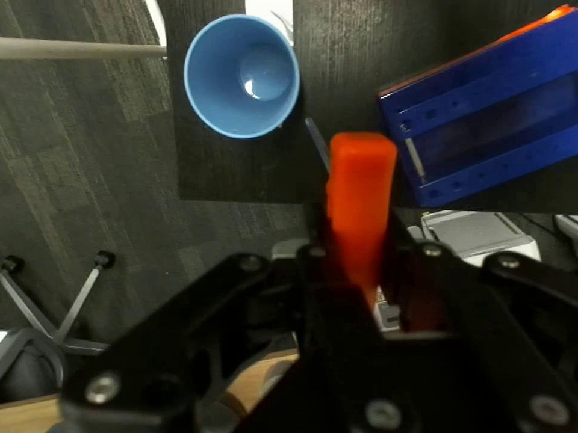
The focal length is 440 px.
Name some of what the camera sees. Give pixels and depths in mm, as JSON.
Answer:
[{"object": "handle", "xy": [363, 174], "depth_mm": 142}, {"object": "dark-blue box", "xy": [494, 77], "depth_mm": 376}]

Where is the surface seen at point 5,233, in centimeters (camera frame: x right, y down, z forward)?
(-102.3, 6.0, 156.4)

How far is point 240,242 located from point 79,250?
589mm

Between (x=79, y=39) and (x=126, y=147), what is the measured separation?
34.3 cm

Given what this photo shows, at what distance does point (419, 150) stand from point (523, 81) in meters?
0.113

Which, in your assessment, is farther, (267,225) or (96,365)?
(267,225)

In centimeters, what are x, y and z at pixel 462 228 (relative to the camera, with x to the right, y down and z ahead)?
(51.4, 3.6, 131.2)

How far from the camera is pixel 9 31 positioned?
52.05 inches

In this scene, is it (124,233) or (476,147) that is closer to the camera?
(476,147)

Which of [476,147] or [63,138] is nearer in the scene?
[476,147]

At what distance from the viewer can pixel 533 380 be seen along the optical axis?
7.8 cm

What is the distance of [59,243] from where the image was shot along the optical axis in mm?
1550

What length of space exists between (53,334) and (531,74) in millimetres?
1672

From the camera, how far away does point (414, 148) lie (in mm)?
432

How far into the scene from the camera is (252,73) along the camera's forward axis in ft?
1.522

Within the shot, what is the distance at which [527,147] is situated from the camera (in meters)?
0.393

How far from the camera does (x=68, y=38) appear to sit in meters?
1.308

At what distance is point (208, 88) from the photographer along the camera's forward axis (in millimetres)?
410
